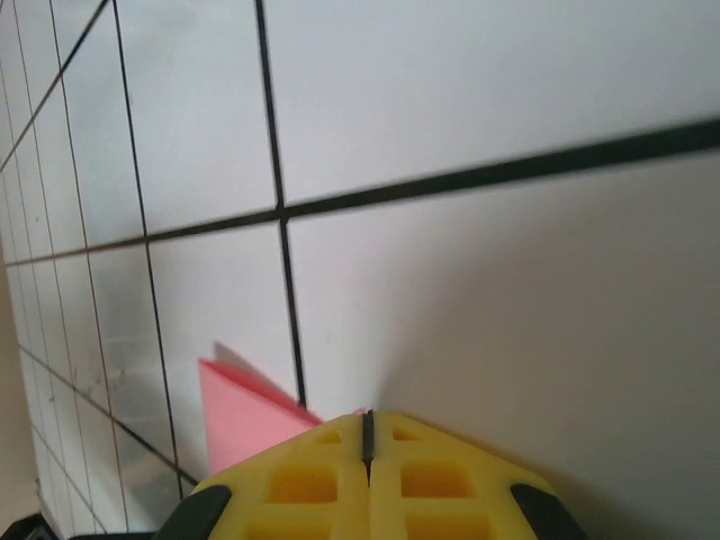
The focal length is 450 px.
- What's the along-axis gap between the gripper tips and the paper located at (242, 411) (cm)? Roughly is fine.
= 3
- Give the horizontal offset in the image from the fingertips to the paper located at (242, 411). I need it in cm. Roughly is fine. Count right as positive.
= -4
